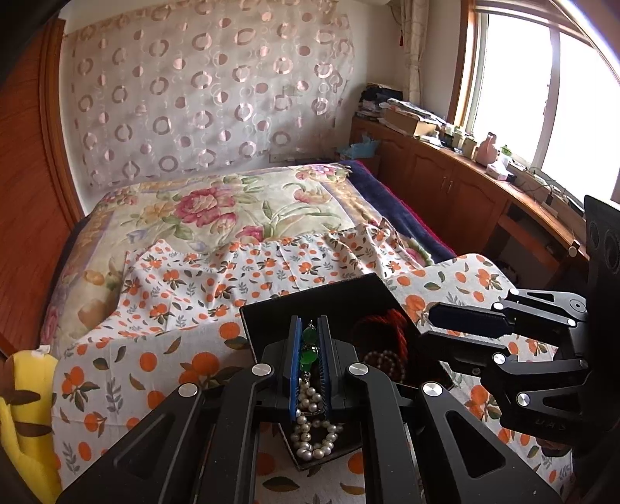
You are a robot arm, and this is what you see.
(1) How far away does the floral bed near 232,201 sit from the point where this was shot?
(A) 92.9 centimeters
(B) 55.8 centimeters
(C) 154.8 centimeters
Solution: (A) 92.9 centimeters
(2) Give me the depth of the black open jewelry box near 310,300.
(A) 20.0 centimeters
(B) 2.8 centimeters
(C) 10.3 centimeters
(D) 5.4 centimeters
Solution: (A) 20.0 centimeters
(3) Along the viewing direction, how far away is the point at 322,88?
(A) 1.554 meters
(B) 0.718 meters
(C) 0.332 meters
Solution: (A) 1.554 meters
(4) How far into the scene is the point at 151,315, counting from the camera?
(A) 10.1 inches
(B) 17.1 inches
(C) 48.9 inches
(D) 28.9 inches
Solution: (B) 17.1 inches
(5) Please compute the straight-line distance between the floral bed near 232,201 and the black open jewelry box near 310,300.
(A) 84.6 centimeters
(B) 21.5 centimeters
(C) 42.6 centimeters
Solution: (A) 84.6 centimeters
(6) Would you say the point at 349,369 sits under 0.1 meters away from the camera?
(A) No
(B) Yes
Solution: (B) Yes
